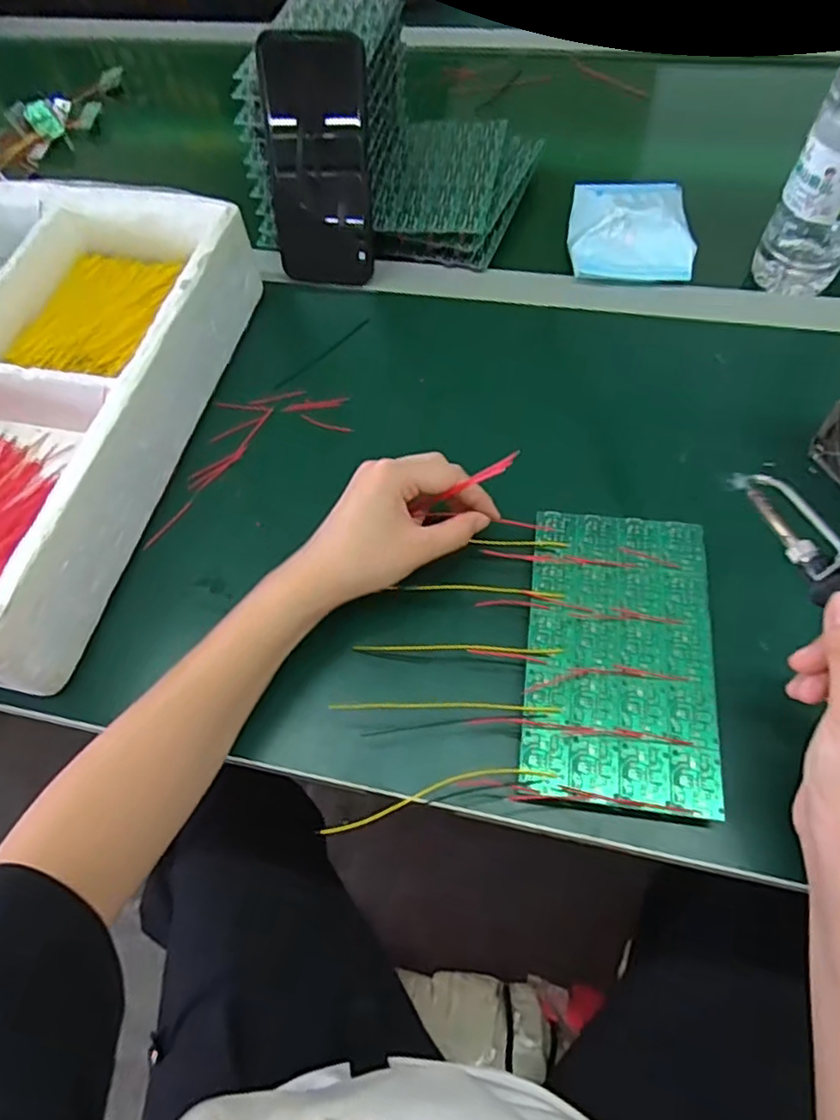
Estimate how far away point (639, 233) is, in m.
0.529
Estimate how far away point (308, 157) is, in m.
0.501
